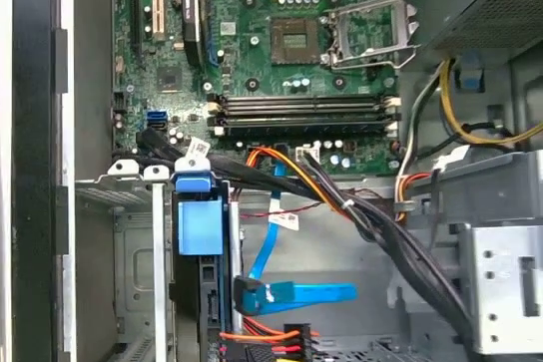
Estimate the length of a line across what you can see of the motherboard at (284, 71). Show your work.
True span ≈ 24.7 cm
Opposite edges: (114, 71), (394, 71)
Span in pixels = 394 − 114 = 280 px
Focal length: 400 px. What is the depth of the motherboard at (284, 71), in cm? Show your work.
Distance from the camera = focal length × true span ÷ span in pixels = 400 × 24.7 ÷ 280 = 35.3 cm
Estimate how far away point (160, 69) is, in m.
0.35
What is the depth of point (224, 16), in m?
0.35
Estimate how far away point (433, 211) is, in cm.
27.3
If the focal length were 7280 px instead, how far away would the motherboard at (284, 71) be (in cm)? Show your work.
Distance from the camera = focal length × true span ÷ span in pixels = 7280 × 24.7 ÷ 280 = 642.2 cm
